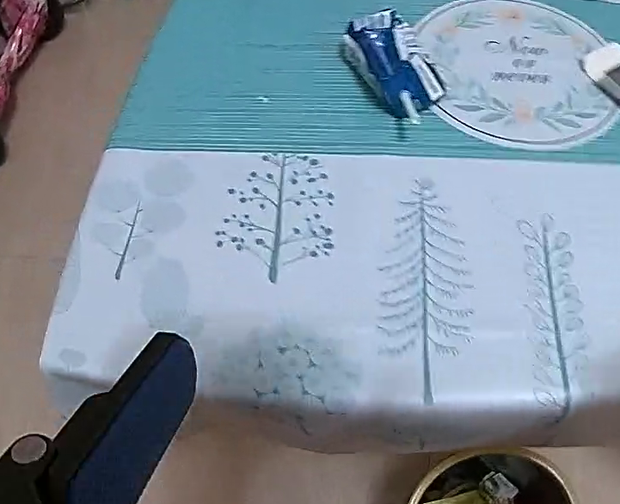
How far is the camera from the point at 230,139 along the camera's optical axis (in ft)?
1.356

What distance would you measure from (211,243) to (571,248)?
0.813 ft

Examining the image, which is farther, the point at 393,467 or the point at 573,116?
the point at 393,467

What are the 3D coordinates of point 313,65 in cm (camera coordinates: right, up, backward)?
(0.0, 16.0, -44.2)

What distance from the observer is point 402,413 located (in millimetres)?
303

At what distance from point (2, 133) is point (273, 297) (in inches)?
57.43

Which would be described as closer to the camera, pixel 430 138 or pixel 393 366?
pixel 393 366

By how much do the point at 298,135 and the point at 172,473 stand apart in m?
0.762

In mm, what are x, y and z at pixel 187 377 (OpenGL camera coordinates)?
(-27, -27, -111)

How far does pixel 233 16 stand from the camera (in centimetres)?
49.1

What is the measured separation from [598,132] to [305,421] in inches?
12.24

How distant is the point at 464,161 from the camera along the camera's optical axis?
37.4cm

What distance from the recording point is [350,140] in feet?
1.301

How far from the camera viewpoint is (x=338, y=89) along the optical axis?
1.390ft

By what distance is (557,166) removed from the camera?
36.1cm

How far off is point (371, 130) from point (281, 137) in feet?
0.231

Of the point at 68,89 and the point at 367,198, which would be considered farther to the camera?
the point at 68,89

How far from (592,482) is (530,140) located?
2.453 ft

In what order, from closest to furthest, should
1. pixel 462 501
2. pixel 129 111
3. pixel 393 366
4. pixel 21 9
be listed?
1. pixel 393 366
2. pixel 129 111
3. pixel 462 501
4. pixel 21 9

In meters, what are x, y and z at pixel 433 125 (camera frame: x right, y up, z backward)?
(0.095, 0.098, -0.394)

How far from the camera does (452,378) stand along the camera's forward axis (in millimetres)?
301

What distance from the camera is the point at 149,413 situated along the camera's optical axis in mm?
96

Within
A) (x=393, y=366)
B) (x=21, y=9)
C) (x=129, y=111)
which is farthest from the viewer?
(x=21, y=9)
